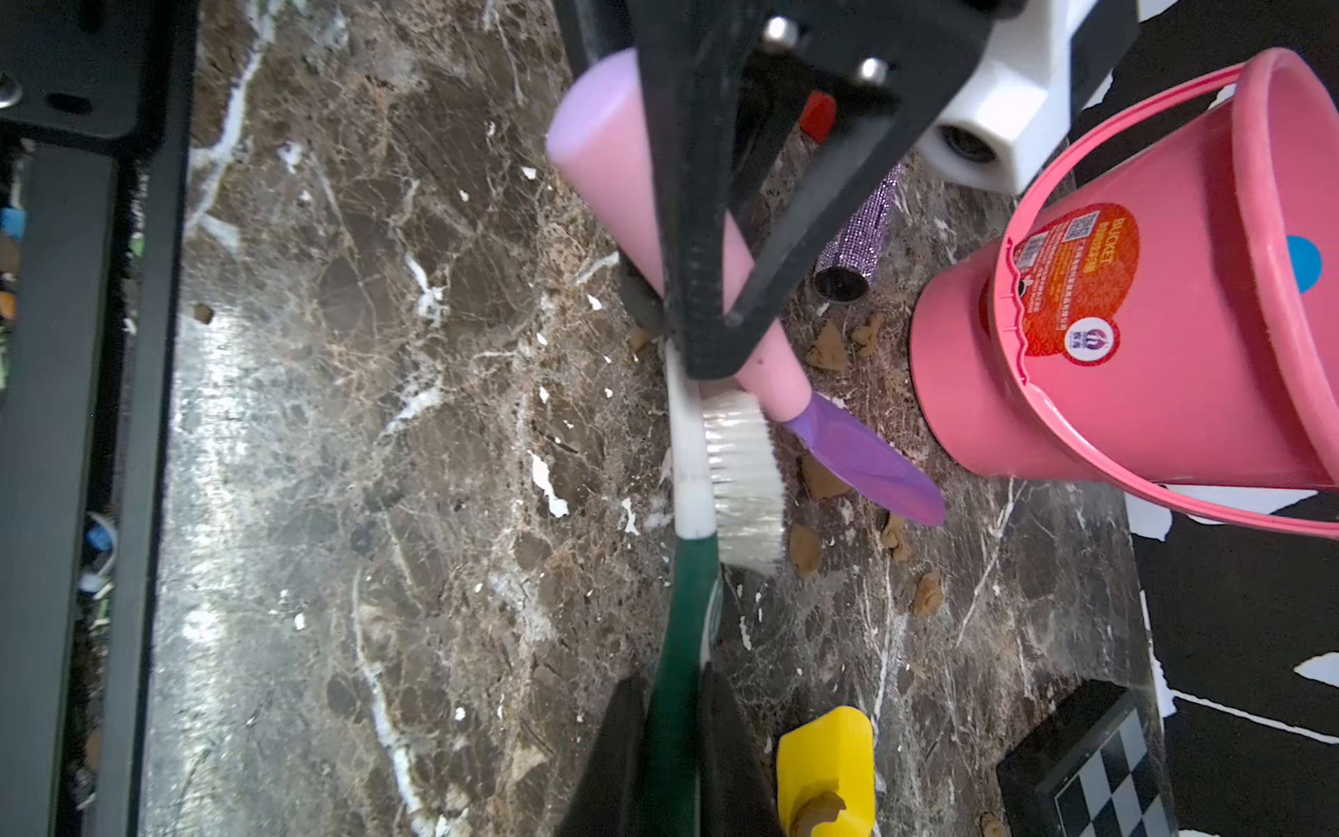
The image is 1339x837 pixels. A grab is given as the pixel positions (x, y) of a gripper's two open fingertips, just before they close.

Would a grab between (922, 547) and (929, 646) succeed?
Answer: No

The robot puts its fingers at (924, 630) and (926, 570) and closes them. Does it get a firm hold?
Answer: No

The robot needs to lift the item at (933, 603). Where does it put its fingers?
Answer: [[903, 589], [948, 600]]

